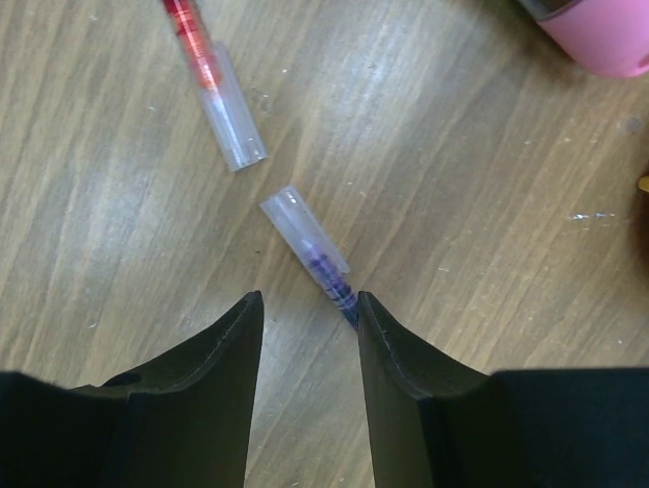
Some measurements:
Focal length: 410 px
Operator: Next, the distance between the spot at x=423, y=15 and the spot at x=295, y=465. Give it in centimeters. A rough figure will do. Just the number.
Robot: 20
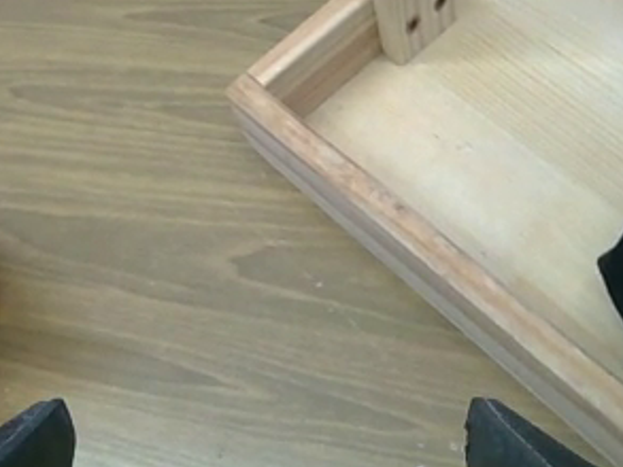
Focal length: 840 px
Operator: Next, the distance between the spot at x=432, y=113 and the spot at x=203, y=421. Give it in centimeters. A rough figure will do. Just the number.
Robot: 22
